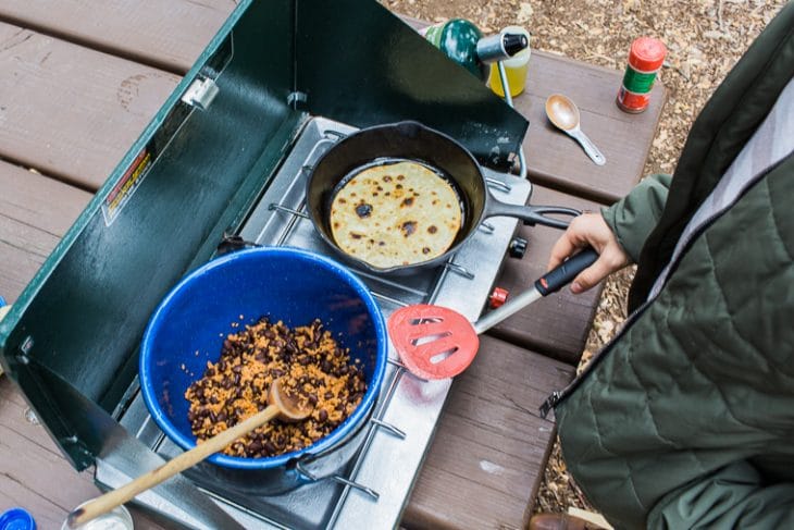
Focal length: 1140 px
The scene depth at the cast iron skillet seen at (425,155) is 1.59 metres.
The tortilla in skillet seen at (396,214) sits 1.57 metres from the camera.
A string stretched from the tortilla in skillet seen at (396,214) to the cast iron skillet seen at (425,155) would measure 0.10 metres.
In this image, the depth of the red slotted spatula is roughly 1.39 metres.
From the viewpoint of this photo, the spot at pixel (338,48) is 1.54 metres away.
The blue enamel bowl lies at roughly 1.43 metres from the camera.
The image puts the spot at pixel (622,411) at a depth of 1.24 metres.
